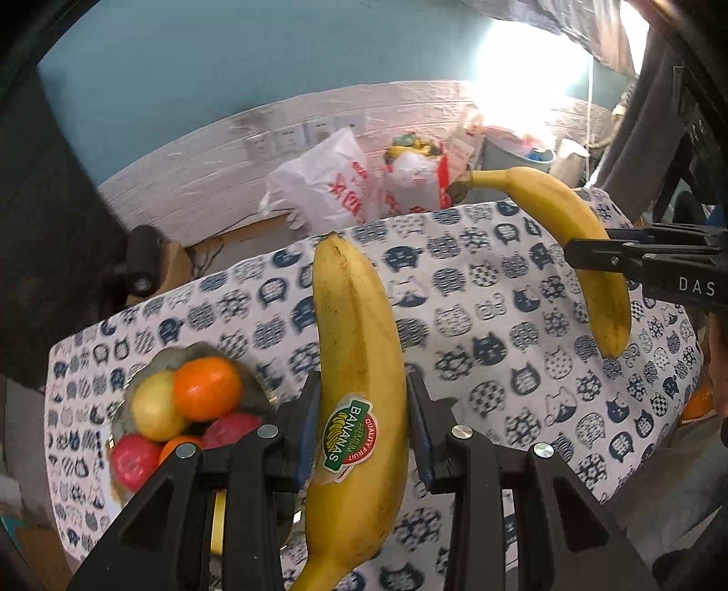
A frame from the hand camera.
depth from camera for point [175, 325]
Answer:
Roughly 295 mm.
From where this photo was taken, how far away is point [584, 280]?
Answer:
About 139 mm.
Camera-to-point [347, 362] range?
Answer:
Estimated at 105 mm.
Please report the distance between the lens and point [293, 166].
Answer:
Point [293, 166] sits about 624 mm away.
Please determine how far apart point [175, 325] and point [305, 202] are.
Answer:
Estimated: 477 mm.
